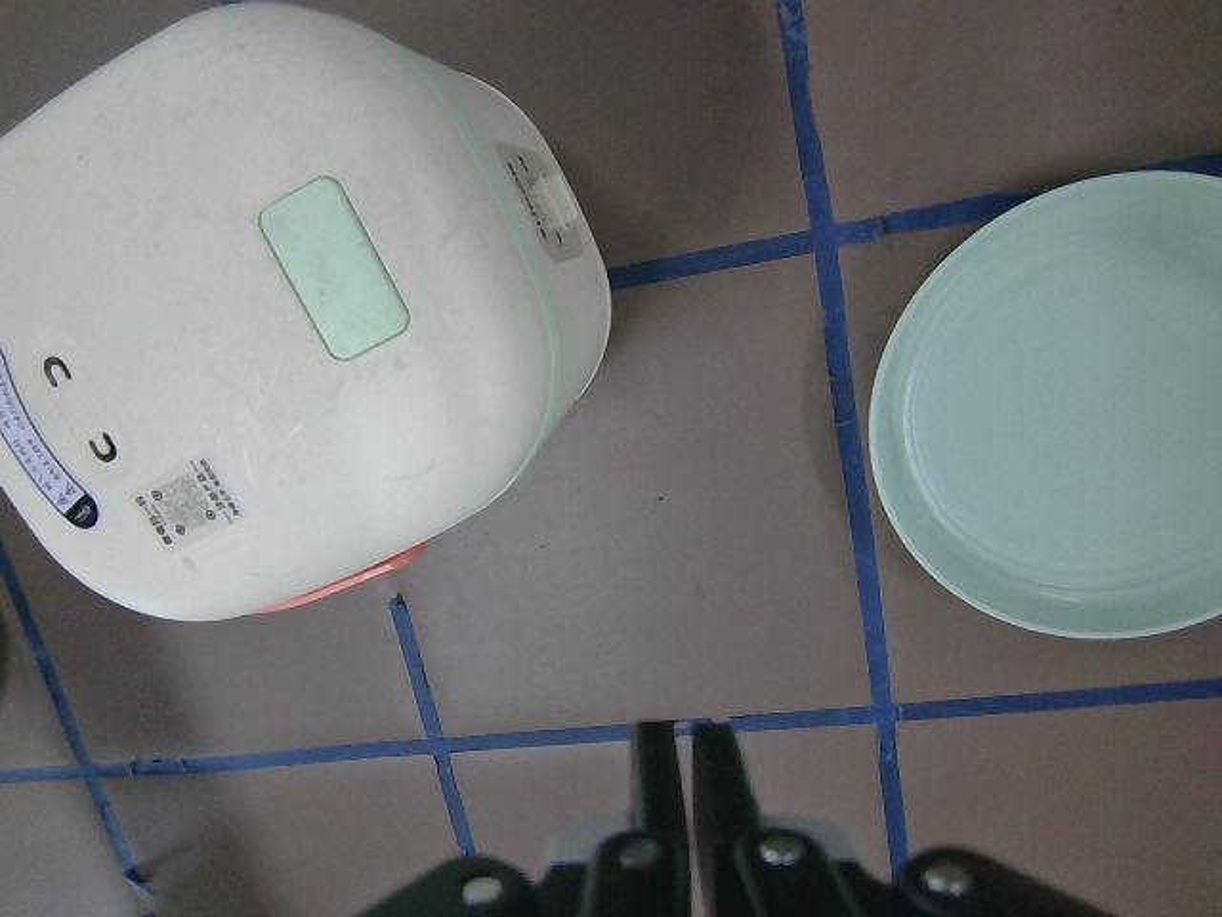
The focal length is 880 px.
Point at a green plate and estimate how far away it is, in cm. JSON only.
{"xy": [1045, 411], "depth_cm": 38.6}
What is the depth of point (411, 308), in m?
0.235
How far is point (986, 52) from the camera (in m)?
0.356
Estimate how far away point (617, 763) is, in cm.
48.7
